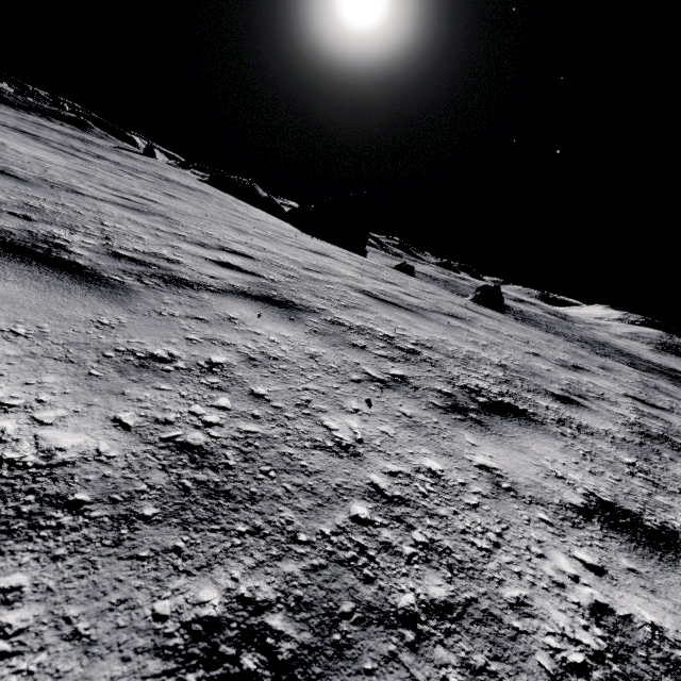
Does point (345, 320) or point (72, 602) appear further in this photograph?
point (345, 320)

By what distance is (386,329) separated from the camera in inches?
148

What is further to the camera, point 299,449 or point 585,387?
point 585,387

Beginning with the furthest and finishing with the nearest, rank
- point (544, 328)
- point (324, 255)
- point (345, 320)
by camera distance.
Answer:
point (544, 328) → point (324, 255) → point (345, 320)

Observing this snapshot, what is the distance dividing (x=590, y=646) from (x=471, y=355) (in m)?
3.09

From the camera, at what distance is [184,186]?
740 inches

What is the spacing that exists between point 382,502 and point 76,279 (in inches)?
93.0

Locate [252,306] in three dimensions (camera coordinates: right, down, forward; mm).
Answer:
(-759, -290, 2945)

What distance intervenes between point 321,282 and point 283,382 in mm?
3440

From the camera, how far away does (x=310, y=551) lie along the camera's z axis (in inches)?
38.8

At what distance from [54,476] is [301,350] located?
61.7 inches

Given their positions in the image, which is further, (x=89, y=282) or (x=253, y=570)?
(x=89, y=282)

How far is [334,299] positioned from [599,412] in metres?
3.09

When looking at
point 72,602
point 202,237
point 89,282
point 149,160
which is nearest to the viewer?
point 72,602

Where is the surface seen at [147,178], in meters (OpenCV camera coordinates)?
(-8.06, -6.77, 14.20)

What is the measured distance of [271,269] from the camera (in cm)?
477

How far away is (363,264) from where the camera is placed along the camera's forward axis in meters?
10.3

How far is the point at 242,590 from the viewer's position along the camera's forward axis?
830mm

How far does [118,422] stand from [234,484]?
1.57ft

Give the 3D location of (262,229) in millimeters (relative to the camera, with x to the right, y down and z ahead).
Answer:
(-2300, -3271, 10016)

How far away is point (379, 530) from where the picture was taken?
3.75ft

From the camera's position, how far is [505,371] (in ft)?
12.2

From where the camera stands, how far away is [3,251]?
7.43ft
